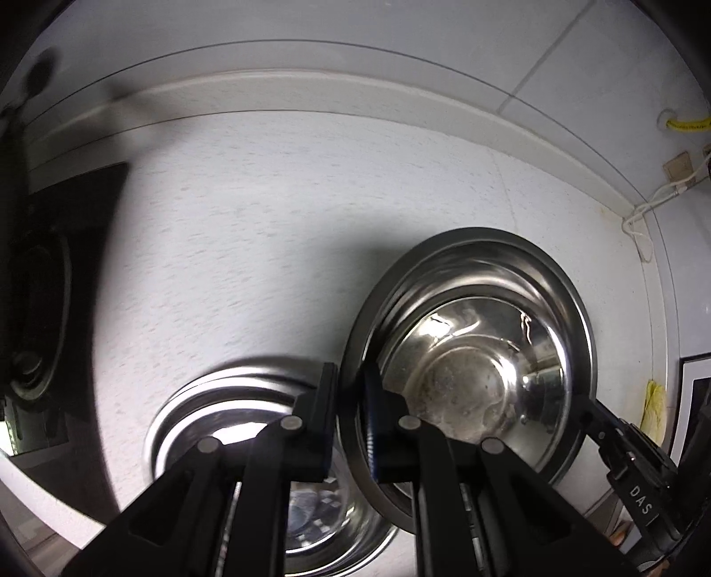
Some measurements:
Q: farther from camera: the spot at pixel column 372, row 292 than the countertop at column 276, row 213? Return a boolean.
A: False
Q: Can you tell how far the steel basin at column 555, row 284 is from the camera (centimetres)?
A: 13.9 cm.
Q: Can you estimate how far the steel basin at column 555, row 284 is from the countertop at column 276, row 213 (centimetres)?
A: 20.7 cm.
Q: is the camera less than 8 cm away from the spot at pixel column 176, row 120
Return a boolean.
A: False
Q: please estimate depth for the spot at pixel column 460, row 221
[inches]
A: 9.1 in.
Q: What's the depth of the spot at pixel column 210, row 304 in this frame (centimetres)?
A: 17.2 cm.
